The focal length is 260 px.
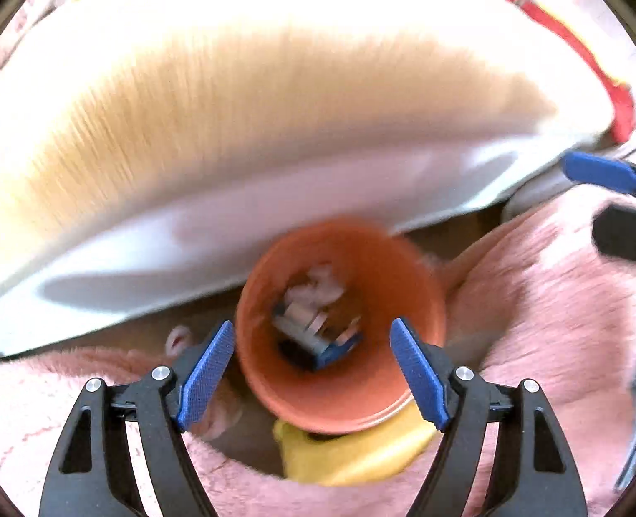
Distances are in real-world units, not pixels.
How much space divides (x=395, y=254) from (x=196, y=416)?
0.968 feet

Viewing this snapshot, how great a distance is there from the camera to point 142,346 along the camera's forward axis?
43.8cm

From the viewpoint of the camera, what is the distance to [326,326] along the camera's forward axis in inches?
18.59

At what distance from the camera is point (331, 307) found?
0.48 m

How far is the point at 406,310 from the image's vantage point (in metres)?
0.35

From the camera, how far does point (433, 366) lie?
7.5 cm

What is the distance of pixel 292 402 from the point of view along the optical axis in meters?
0.27

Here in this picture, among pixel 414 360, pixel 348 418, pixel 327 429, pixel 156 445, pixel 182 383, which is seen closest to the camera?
pixel 156 445

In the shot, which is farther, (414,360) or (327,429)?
(327,429)

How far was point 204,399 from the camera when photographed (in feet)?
0.23

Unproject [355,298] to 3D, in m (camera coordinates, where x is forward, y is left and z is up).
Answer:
(0.483, -0.071, -0.076)

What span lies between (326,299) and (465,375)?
0.41 metres

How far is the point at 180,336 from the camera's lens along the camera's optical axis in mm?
442

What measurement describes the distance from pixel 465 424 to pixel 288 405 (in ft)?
0.83

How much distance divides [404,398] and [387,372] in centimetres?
8.5

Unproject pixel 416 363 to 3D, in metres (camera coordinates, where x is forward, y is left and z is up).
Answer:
(0.083, -0.036, -0.038)
